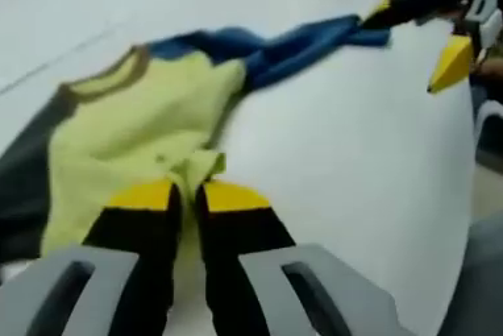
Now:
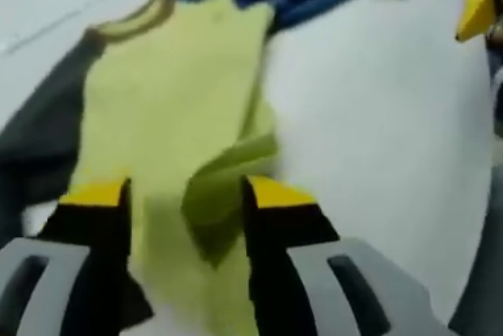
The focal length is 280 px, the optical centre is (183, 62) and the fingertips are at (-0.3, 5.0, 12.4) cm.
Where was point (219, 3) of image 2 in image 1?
[194, 62]
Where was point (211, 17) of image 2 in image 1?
[185, 77]
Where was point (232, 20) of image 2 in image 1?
[205, 79]
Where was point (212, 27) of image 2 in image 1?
[185, 87]
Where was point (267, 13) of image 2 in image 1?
[239, 73]
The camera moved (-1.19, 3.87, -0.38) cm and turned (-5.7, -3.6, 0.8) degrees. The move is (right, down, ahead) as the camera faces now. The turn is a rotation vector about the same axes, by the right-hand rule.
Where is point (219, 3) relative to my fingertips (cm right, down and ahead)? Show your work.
In image 1: (194, 62)
Lens distortion: small
With the camera's turn undone = (194, 62) rotated by (5.7, 3.6, -0.8) degrees = (212, 34)
Parallax in y = 34 - 3 = 31 px
Pixels from centre = 34 - 62 = -28 px
Depth = (focal length * move down - pixels from centre * move ahead) / parallax = (280 * 3.87 - (-28) * (-0.38)) / 31 = (1083.6 - 10.64) / 31 = 1072.96 / 31 = 34.6 cm
Right of the camera = (x - centre x) * depth / focal length = (219 - 183) * 34.6 / 280 = 4.4 cm
Down from the camera = (y - centre y) * depth / focal length = (3 - 62) * 34.6 / 280 = -7.3 cm
From the fingertips = (right, down, depth) - fingertips = (4.4, -7.3, 34.6) - (-0.3, 5.0, 12.4) = (4.7, -12.3, 22.2) cm
Between the fingers? no
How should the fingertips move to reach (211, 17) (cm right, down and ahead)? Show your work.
In image 1: (185, 77)
Lens distortion: small
With the camera's turn undone = (185, 77) rotated by (5.7, 3.6, -0.8) degrees = (203, 49)
Parallax in y = 49 - 17 = 32 px
Pixels from centre = 49 - 62 = -13 px
Depth = (focal length * move down - pixels from centre * move ahead) / parallax = (280 * 3.87 - (-13) * (-0.38)) / 32 = (1083.6 - 4.94) / 32 = 1078.66 / 32 = 33.7 cm
Right of the camera = (x - centre x) * depth / focal length = (211 - 183) * 33.7 / 280 = 3.4 cm
Down from the camera = (y - centre y) * depth / focal length = (17 - 62) * 33.7 / 280 = -5.4 cm
From the fingertips = (right, down, depth) - fingertips = (3.4, -5.4, 33.7) - (-0.3, 5.0, 12.4) = (3.7, -10.4, 21.3) cm
Between the fingers? no
